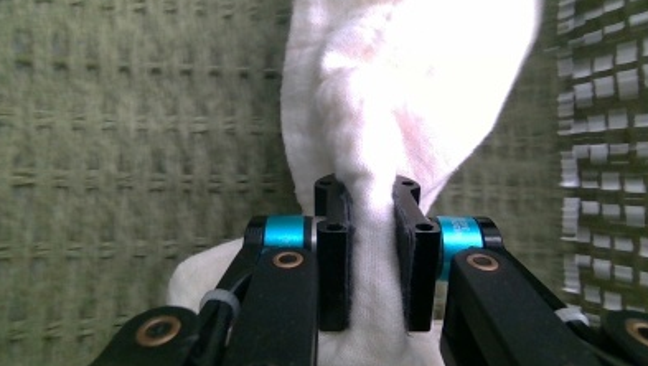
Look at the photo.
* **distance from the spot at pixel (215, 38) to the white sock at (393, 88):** 3 inches
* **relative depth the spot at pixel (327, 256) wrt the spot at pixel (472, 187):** -3 inches
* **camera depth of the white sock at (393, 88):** 5 inches
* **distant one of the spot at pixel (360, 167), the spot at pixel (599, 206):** the spot at pixel (599, 206)
